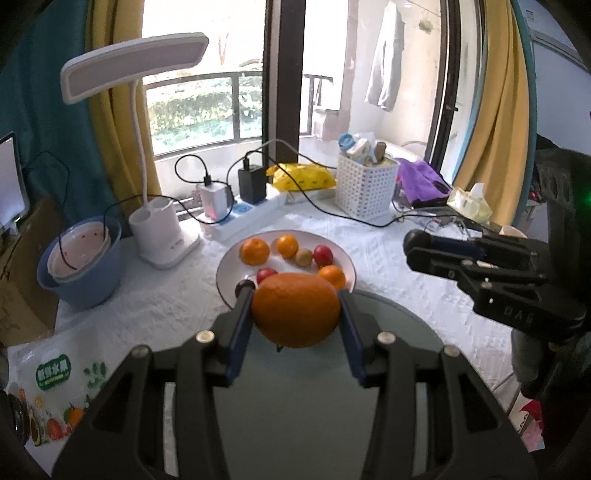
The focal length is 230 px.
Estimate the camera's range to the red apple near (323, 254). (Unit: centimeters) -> 30.9 cm
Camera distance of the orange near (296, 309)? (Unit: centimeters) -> 9.3 cm
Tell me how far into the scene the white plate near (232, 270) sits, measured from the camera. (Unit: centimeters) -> 29.6 cm
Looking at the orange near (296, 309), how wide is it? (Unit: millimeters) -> 41 mm
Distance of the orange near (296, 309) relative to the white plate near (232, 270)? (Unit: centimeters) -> 22.0 cm
